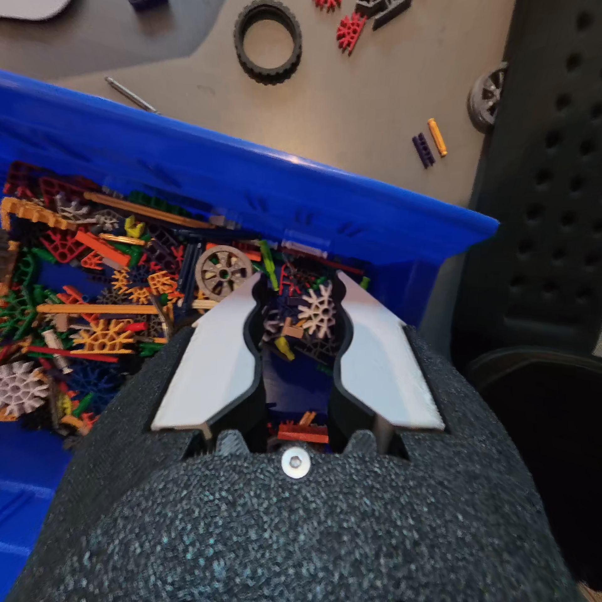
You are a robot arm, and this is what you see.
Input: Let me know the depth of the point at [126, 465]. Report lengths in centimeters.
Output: 5.4 centimeters or so.
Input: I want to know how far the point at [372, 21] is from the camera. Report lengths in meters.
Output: Roughly 0.167 meters from the viewpoint.
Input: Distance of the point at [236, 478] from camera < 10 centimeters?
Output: Yep.
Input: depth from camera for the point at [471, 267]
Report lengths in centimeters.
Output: Around 16.9 centimeters.
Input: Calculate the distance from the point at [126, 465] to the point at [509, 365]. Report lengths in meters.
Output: Roughly 0.158 meters.
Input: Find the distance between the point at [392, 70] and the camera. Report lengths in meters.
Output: The point at [392, 70] sits about 0.171 meters away.
